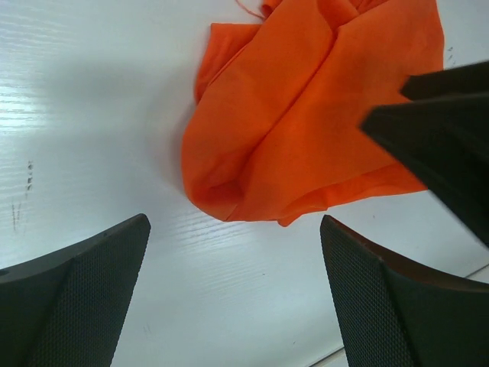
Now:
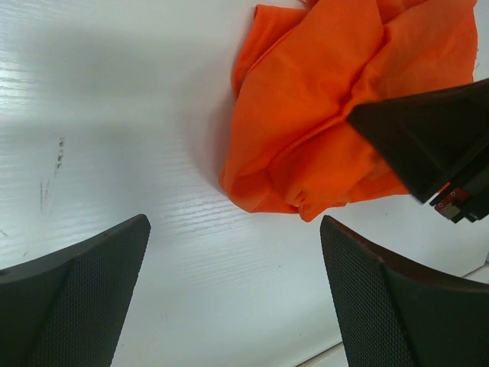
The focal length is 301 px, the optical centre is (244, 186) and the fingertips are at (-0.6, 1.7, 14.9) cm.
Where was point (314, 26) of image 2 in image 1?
[264, 39]
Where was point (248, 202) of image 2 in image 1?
[220, 211]
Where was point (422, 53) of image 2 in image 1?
[383, 53]
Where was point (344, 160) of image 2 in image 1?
[309, 166]
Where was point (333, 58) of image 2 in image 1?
[284, 68]
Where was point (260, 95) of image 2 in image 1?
[216, 109]
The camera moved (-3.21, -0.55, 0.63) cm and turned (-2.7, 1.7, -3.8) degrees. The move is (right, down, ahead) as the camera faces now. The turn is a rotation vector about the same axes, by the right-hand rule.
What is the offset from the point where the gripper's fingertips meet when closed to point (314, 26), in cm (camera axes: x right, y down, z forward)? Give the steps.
In image 1: (264, 39)
Lens distortion: small
With the camera's turn undone = (264, 39) rotated by (2.7, -1.7, 3.8) degrees = (266, 23)
Parallax in x = 266 - 314 = -48 px
Pixels from centre = 266 - 244 = 22 px
Depth = (focal length · move right - pixels from centre · move ahead) / parallax = (301 · (-3.21) - 22 · 0.63) / (-48) = (-966.21 - 13.86) / (-48) = -980.07 / (-48) = 20.4 cm
Right of the camera = (x - centre x) · depth / focal length = (314 - 244) · 20.4 / 301 = 4.7 cm
Down from the camera = (y - centre y) · depth / focal length = (26 - 186) · 20.4 / 301 = -10.8 cm
From the fingertips = (right, down, depth) - fingertips = (4.7, -10.8, 20.4) - (-0.6, 1.7, 14.9) = (5.3, -12.5, 5.5) cm
Between the fingers? no
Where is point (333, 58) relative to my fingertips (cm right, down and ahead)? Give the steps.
In image 1: (284, 68)
Lens distortion: small
With the camera's turn undone = (284, 68) rotated by (2.7, -1.7, 3.8) degrees = (284, 55)
Parallax in x = 284 - 333 = -49 px
Pixels from centre = 284 - 244 = 40 px
Depth = (focal length · move right - pixels from centre · move ahead) / parallax = (301 · (-3.21) - 40 · 0.63) / (-49) = (-966.21 - 25.2) / (-49) = -991.41 / (-49) = 20.2 cm
Right of the camera = (x - centre x) · depth / focal length = (333 - 244) · 20.2 / 301 = 6.0 cm
Down from the camera = (y - centre y) · depth / focal length = (58 - 186) · 20.2 / 301 = -8.6 cm
From the fingertips = (right, down, depth) - fingertips = (6.0, -8.6, 20.2) - (-0.6, 1.7, 14.9) = (6.6, -10.3, 5.3) cm
Between the fingers? no
